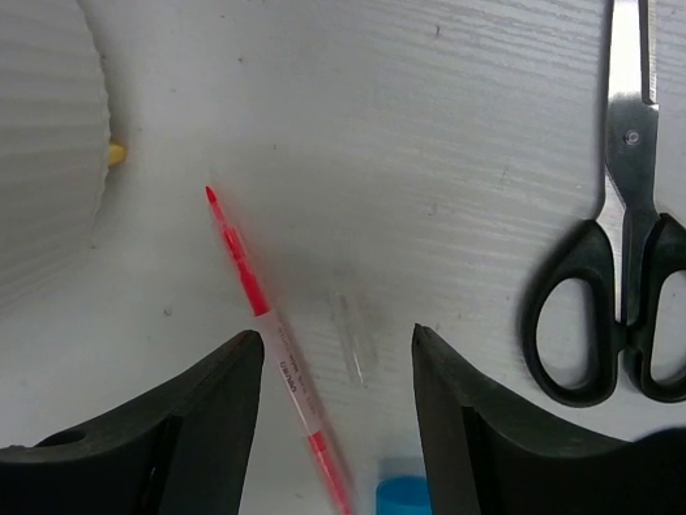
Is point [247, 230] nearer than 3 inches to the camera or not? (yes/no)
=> No.
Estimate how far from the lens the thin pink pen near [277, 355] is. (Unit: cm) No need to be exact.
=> 18
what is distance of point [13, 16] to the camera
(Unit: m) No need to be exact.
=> 0.11
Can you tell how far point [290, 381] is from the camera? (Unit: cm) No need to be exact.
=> 19
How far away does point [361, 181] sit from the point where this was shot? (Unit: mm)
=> 166
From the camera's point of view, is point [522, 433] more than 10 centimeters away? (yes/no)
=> No.
